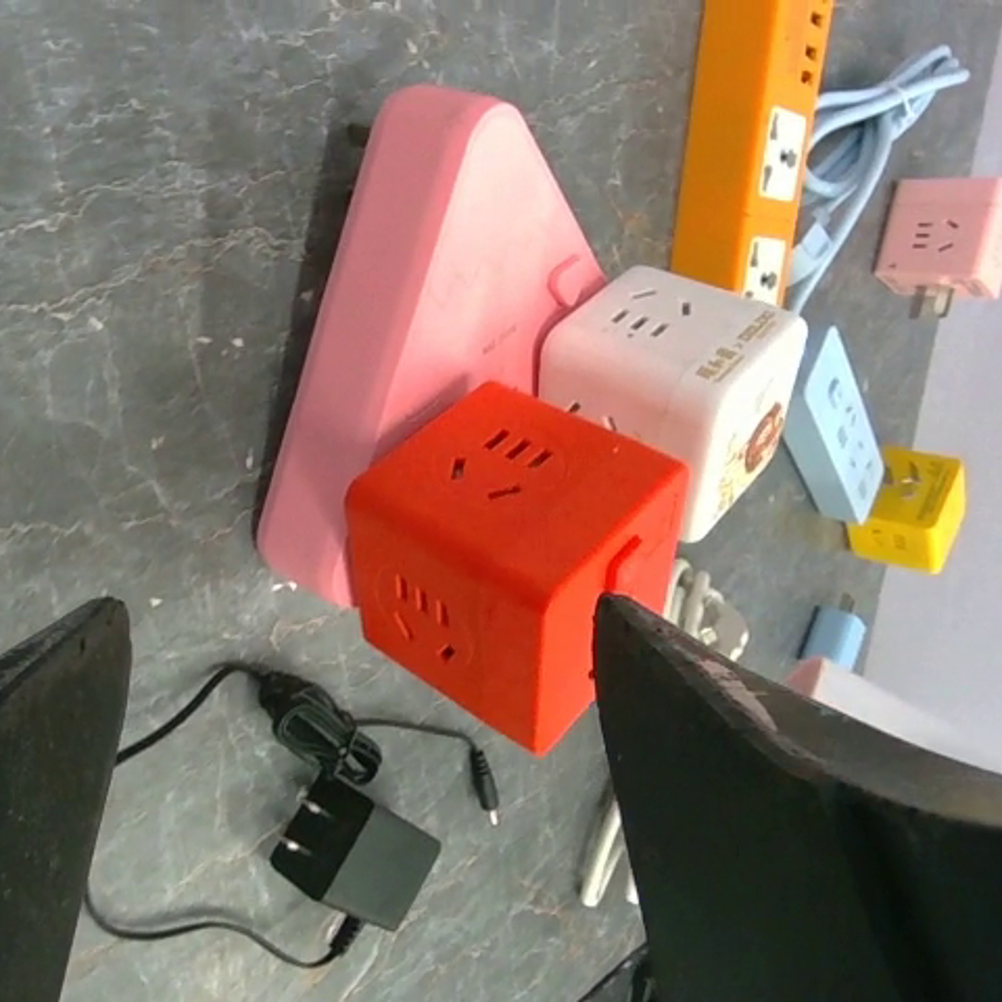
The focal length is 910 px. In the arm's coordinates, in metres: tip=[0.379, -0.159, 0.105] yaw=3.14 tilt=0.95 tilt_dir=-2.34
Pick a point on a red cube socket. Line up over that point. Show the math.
Red cube socket: at (518, 510)
Spot straight below the gripper: (82, 510)
Offset right in the picture ≈ 0.062 m
Offset up in the picture ≈ 0.003 m
Picture right, in the arm's axes = (cos(yaw), sin(yaw)) = (cos(3.14), sin(3.14)) = (-1.000, 0.002)
Picture up, in the arm's axes = (-sin(yaw), cos(yaw)) = (-0.002, -1.000)
Move = offset right × picture right + offset up × picture up = 0.062 × (-1.000, 0.002) + 0.003 × (-0.002, -1.000) = (-0.062, -0.003) m
Target = tip + move = (0.379, -0.159) + (-0.062, -0.003) = (0.317, -0.162) m
Length of the move = √((-0.062)² + (-0.003)²) = 0.062 m
Lined up to begin with (within 0.02 m)? 0.062 ≥ 0.02, so no
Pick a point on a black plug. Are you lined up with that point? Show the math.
Black plug: at (351, 854)
Spot straight below the gripper: (82, 510)
Offset right in the picture ≈ 0.067 m
Offset up in the picture ≈ -0.119 m
Picture right, in the arm's axes = (cos(yaw), sin(yaw)) = (cos(3.14), sin(3.14)) = (-1.000, 0.002)
Picture up, in the arm's axes = (-sin(yaw), cos(yaw)) = (-0.002, -1.000)
Move = offset right × picture right + offset up × picture up = 0.067 × (-1.000, 0.002) + (-0.119) × (-0.002, -1.000) = (-0.067, 0.119) m
Target = tip + move = (0.379, -0.159) + (-0.067, 0.119) = (0.312, -0.040) m
Length of the move = √((-0.067)² + 0.119²) = 0.137 m
Lined up (within 0.02 m)? 0.137 ≥ 0.02, so no
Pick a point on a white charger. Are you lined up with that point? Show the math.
White charger: at (671, 355)
Spot straight below the gripper: (82, 510)
Offset right in the picture ≈ 0.135 m
Offset up in the picture ≈ 0.032 m
Picture right, in the arm's axes = (cos(yaw), sin(yaw)) = (cos(3.14), sin(3.14)) = (-1.000, 0.002)
Picture up, in the arm's axes = (-sin(yaw), cos(yaw)) = (-0.002, -1.000)
Move = offset right × picture right + offset up × picture up = 0.135 × (-1.000, 0.002) + 0.032 × (-0.002, -1.000) = (-0.135, -0.032) m
Target = tip + move = (0.379, -0.159) + (-0.135, -0.032) = (0.244, -0.191) m
Length of the move = √((-0.135)² + (-0.032)²) = 0.139 m
Lined up (within 0.02 m)? 0.139 ≥ 0.02, so no
